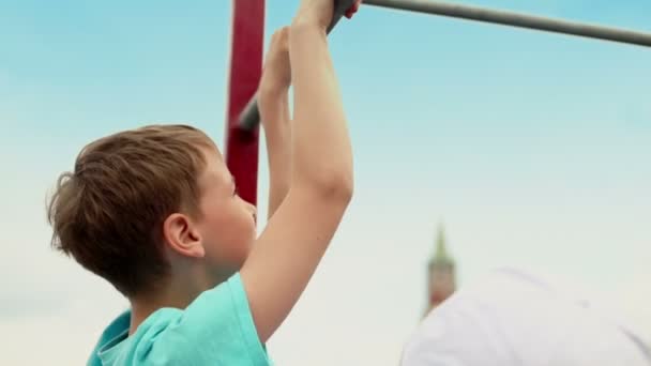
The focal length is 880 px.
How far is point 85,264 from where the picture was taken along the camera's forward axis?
796mm

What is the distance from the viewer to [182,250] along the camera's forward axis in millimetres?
744

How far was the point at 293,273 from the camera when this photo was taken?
0.66 metres

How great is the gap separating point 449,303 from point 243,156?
2.02 ft

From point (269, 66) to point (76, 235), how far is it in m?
0.29

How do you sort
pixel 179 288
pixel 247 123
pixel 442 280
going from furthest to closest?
1. pixel 247 123
2. pixel 179 288
3. pixel 442 280

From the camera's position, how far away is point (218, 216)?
0.77m

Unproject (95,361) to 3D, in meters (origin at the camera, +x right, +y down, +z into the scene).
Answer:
(-0.21, 0.16, 0.79)

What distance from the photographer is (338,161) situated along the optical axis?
0.69 meters

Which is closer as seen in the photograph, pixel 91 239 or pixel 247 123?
pixel 91 239

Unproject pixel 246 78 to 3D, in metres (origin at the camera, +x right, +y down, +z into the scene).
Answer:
(-0.09, -0.12, 1.02)

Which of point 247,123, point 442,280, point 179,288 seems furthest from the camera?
point 247,123

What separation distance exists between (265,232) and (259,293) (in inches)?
2.1

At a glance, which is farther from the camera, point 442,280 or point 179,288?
point 179,288

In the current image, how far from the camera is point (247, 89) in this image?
1019 mm

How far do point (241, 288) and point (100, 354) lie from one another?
19 cm

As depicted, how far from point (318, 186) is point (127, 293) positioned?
22 centimetres

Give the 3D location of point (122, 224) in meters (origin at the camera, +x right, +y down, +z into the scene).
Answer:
(-0.17, 0.04, 0.75)

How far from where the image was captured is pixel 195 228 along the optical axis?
0.75m

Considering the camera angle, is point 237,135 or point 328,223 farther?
point 237,135

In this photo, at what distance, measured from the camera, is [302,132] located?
0.70 meters

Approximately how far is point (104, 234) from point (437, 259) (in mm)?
311

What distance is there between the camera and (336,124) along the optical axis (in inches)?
27.8
